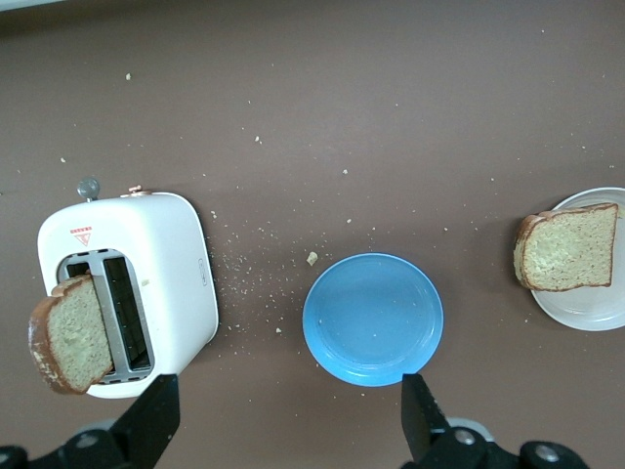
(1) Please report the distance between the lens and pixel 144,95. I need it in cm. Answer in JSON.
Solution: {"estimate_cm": 52.6}
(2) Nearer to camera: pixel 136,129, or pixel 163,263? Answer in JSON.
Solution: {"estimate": "pixel 163,263"}
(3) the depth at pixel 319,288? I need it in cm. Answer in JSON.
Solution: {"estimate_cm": 53.8}
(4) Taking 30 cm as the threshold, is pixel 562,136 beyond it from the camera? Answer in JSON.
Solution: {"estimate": true}
